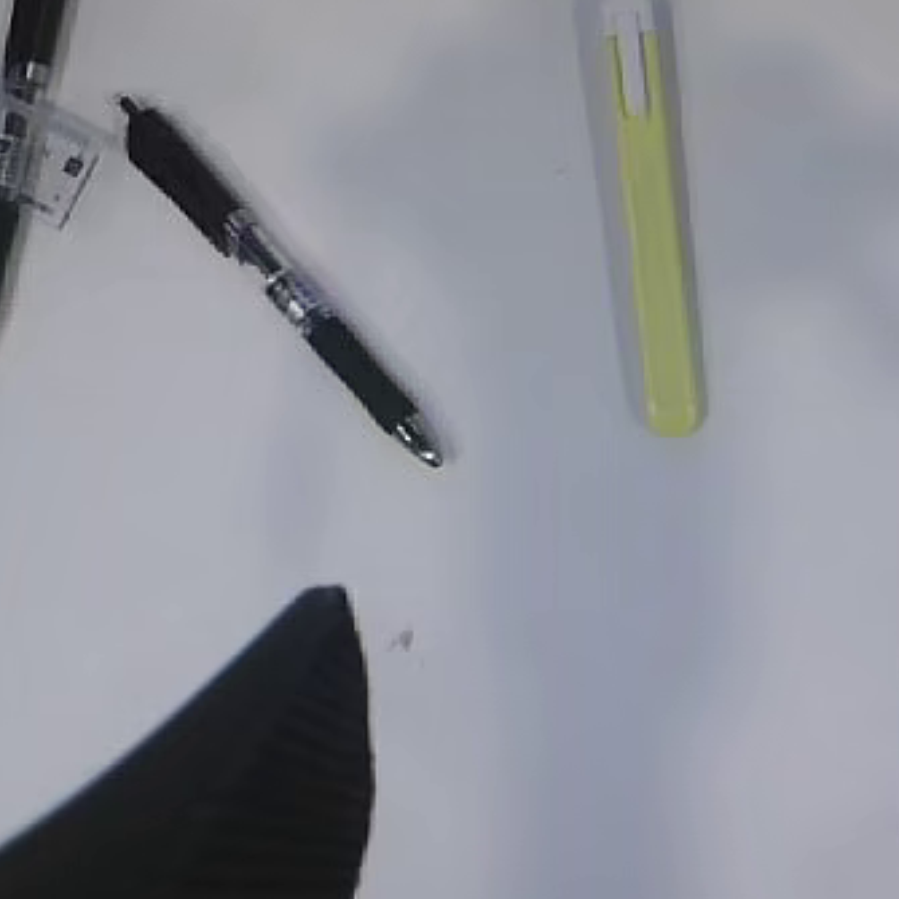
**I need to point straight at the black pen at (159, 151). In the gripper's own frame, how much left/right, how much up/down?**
You'd move 13.5cm to the left and 3.8cm down.

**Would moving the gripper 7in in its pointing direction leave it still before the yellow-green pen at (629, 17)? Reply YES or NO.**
YES

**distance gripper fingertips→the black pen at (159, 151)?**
Looks like 32.0cm.

